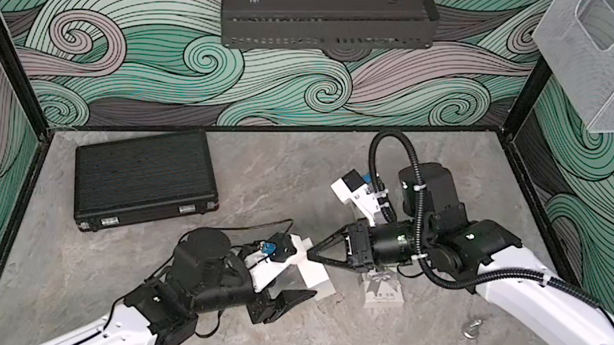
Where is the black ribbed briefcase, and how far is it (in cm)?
(131, 180), 104.8 cm
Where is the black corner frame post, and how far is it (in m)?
(0, 32), 1.043 m
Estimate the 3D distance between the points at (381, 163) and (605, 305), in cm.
51.5
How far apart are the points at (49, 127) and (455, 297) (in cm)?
103.3
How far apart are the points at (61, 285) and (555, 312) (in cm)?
83.3
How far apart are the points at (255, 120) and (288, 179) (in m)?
0.206
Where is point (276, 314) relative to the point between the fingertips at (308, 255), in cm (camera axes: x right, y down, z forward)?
-4.9, 7.6, -4.2
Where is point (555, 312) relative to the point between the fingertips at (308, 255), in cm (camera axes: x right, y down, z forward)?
21.8, 1.4, -24.7
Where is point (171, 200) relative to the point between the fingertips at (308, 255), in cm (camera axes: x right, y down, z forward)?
-25.1, -6.5, 28.3
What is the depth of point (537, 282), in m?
0.519
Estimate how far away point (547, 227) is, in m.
1.109
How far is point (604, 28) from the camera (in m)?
0.951
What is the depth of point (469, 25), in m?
1.064
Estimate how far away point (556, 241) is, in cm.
108.8
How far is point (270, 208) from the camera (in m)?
1.087
